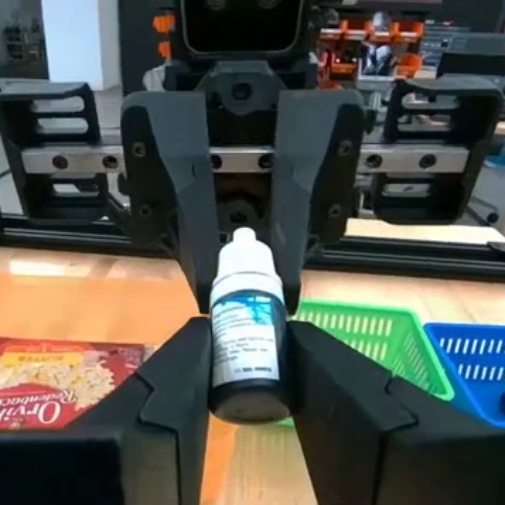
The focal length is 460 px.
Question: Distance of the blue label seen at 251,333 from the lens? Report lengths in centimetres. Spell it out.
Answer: Nine centimetres.

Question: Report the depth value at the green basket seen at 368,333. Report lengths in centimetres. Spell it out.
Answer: Forty-one centimetres.

